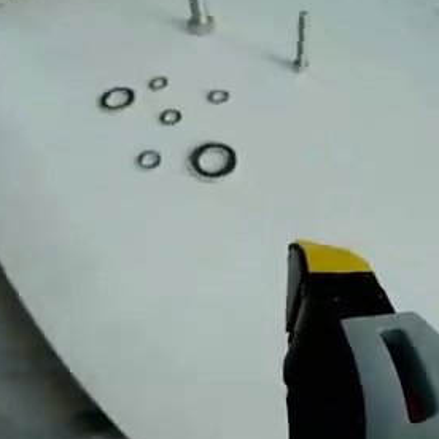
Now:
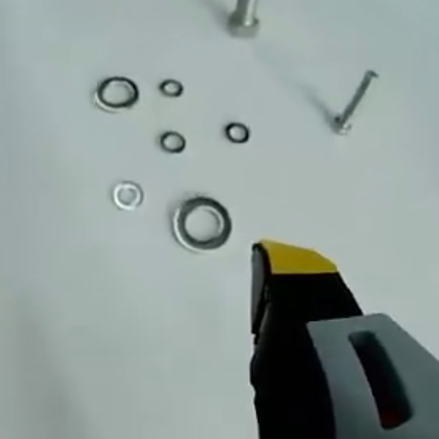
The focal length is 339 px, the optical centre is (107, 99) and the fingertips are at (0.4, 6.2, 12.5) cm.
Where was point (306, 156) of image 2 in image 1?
[277, 97]
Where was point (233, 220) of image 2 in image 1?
[235, 152]
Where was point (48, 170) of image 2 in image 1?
[82, 168]
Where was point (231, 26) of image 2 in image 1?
[191, 27]
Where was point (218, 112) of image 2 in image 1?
[199, 88]
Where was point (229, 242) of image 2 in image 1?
[239, 167]
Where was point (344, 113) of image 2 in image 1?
[298, 55]
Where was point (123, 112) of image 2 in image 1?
[125, 109]
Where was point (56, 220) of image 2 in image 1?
[99, 199]
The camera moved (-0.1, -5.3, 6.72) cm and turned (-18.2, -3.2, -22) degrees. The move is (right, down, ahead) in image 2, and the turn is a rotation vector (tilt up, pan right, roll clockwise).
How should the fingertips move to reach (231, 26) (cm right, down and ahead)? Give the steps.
Match in image 1: (191, 27)
Lens distortion: too large to triangulate
Depth by eye: about 29.3 cm
Right of the camera: about 11.4 cm
Down from the camera: about -6.8 cm
From the fingertips = (right, down, depth) - fingertips = (11.4, -6.8, 29.3) - (0.4, 6.2, 12.5) = (11.0, -13.0, 16.8) cm
Is that point where the fingertips would close? no
